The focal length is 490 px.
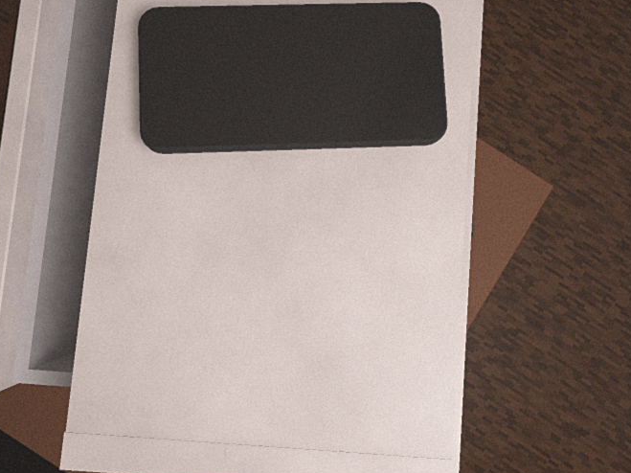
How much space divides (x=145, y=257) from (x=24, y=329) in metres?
0.099

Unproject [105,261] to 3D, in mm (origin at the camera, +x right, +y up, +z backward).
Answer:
(-106, -13, -242)

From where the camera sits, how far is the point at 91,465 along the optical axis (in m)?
0.233

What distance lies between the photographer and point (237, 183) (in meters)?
0.250

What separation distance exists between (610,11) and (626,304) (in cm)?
101.6

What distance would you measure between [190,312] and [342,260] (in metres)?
0.081

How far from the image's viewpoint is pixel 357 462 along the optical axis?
0.796 ft

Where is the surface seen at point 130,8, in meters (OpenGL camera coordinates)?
(-0.098, 0.121, -0.253)

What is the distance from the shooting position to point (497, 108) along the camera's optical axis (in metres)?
1.672

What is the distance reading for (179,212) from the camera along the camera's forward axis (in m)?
0.246

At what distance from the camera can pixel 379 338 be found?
249 mm

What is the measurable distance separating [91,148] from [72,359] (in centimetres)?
14.4

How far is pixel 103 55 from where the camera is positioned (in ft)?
1.130

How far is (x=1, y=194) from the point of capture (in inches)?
10.20
